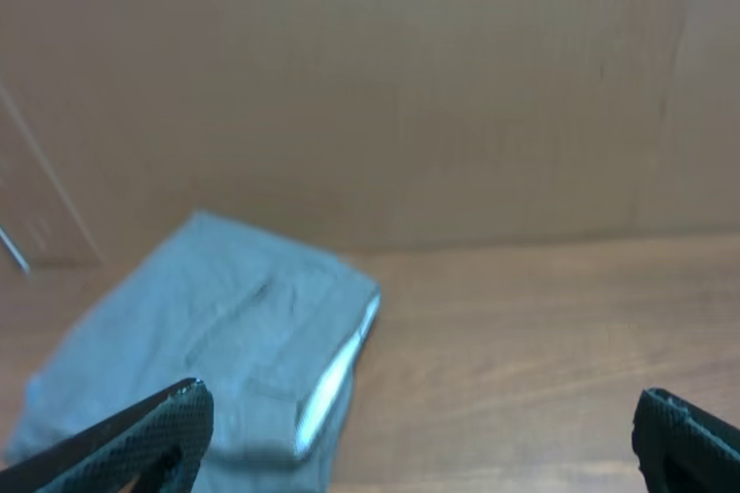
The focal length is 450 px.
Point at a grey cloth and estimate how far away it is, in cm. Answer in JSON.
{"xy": [240, 312], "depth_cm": 41.8}
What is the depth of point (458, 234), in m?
0.675
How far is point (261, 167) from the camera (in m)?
0.591
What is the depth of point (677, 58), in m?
0.570
